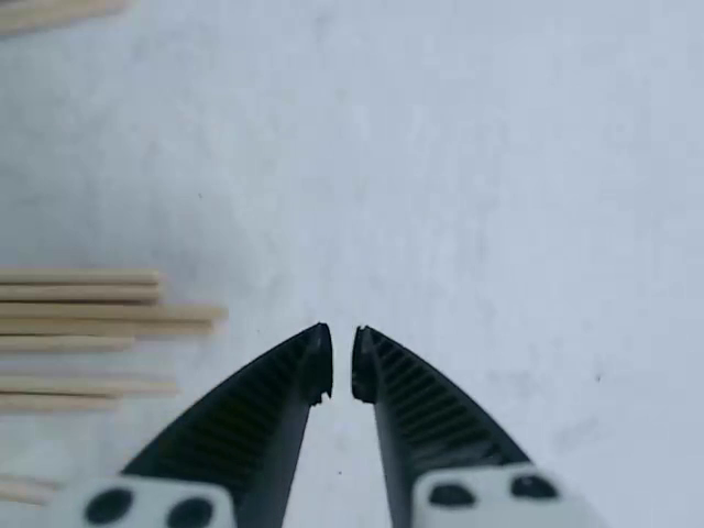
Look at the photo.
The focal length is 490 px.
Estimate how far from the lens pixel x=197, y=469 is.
around 3.2 inches

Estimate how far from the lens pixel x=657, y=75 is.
around 9.4 inches

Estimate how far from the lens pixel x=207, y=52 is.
around 7.9 inches

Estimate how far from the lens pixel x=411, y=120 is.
around 8.4 inches

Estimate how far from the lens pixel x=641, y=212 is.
around 9.0 inches

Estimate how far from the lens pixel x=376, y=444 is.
around 7.7 inches

